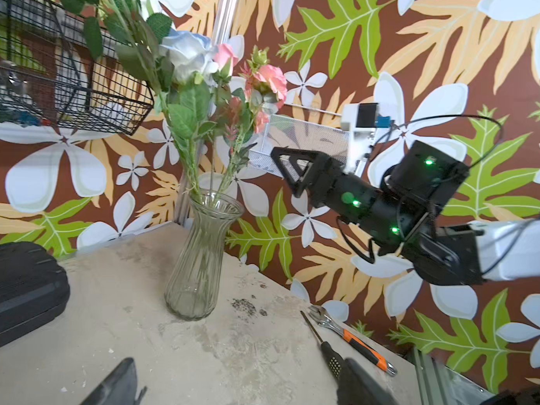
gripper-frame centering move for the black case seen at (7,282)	Left by 31 cm; down by 14 cm
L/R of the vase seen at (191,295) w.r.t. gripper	Left
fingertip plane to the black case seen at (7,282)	22 cm
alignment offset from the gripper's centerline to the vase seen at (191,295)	Left by 8 cm; down by 23 cm
